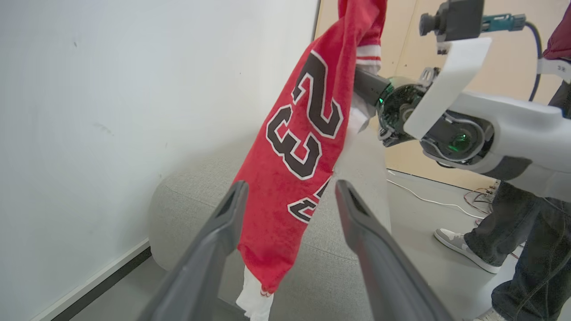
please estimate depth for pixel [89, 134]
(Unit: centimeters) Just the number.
44.2

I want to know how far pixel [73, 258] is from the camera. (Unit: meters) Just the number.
0.471

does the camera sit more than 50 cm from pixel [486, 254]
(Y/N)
Y

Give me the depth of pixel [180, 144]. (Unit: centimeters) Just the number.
68.7

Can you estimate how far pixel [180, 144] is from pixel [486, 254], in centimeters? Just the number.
122.5

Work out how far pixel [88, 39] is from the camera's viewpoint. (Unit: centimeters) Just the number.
39.2

